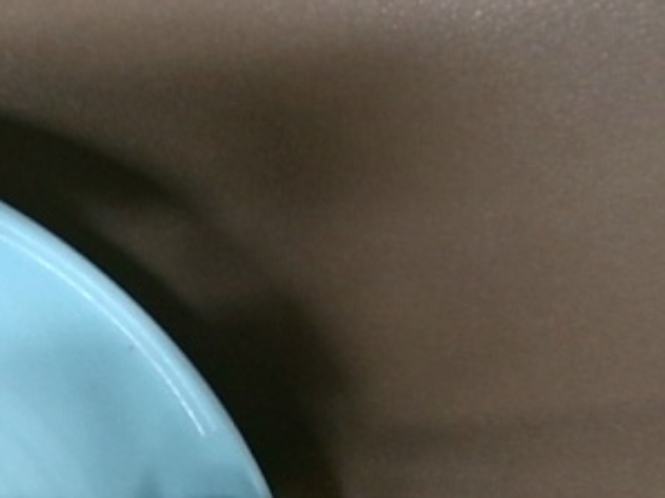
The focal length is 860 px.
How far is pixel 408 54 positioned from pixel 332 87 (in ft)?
0.044

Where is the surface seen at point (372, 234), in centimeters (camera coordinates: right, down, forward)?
(0.7, -0.2, 14.8)

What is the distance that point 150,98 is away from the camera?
5.64 inches

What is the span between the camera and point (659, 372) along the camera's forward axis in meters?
0.152

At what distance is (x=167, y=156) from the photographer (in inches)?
5.72

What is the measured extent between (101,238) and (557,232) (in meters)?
0.078

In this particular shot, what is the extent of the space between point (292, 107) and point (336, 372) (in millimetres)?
47

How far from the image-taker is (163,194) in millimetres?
147

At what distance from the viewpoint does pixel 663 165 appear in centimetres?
14.4

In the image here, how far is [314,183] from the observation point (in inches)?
5.74

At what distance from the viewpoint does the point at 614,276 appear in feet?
0.486

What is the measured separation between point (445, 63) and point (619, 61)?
28 millimetres

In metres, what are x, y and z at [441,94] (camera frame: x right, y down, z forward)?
(0.018, -0.025, 0.142)

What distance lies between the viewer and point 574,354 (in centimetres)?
15.1

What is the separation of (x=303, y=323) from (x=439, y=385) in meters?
0.026

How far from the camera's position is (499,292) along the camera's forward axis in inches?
5.88

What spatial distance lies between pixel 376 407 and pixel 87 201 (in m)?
0.063

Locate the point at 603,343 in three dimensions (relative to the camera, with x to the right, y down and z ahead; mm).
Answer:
(47, 16, 151)
